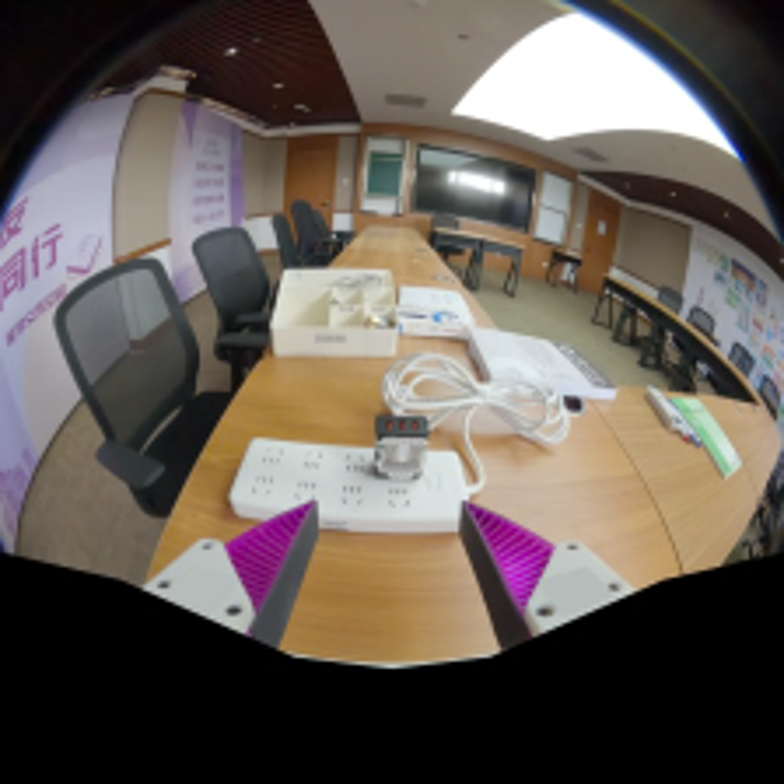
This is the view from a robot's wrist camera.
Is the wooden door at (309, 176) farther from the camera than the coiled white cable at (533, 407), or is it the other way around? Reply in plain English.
In this photo, of the wooden door at (309, 176) and the coiled white cable at (533, 407), the more distant one is the wooden door.
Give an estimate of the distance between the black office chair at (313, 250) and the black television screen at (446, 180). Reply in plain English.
The 3D distance between the black office chair at (313, 250) and the black television screen at (446, 180) comes to 3.749m.
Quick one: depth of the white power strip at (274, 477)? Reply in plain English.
From the viewpoint of this photo, the white power strip at (274, 477) is 0.261m away.
